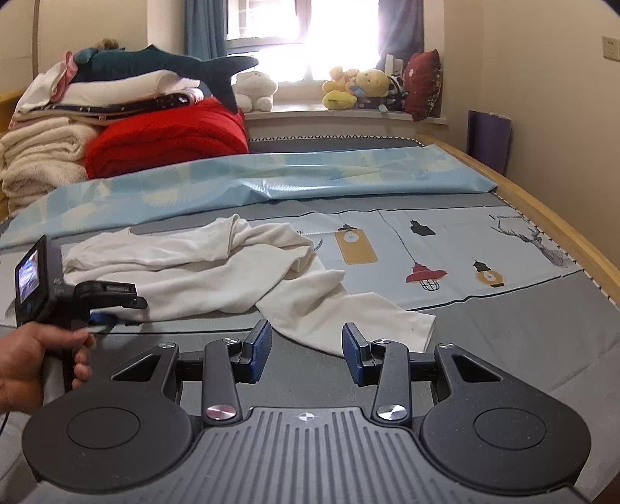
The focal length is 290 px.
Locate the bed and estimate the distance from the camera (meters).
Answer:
(522, 333), 0.346 meters

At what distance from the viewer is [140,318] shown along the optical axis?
39.7cm

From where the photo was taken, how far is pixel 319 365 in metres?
0.342

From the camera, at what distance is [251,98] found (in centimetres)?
125.4

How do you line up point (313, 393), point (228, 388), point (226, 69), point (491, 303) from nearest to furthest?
point (228, 388) → point (313, 393) → point (491, 303) → point (226, 69)

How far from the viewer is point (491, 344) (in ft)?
1.116

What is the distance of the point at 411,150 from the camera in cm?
95.6

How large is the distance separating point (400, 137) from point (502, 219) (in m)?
0.871

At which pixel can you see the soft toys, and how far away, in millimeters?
(360, 88), 1271 millimeters

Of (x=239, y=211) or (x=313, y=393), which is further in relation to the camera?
(x=239, y=211)

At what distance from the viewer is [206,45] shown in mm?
1405

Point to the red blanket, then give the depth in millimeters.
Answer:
(167, 139), 771 millimeters

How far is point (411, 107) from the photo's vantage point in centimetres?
126.1

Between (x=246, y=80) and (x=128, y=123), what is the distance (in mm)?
678

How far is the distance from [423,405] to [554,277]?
0.450 m

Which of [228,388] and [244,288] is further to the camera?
[244,288]

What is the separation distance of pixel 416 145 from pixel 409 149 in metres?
0.349

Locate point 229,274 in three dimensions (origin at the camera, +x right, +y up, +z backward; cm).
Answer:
(-12.4, -2.0, -45.9)

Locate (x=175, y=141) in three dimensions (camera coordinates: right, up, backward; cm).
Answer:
(-40.5, 37.3, -77.9)

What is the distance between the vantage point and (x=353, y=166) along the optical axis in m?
0.869
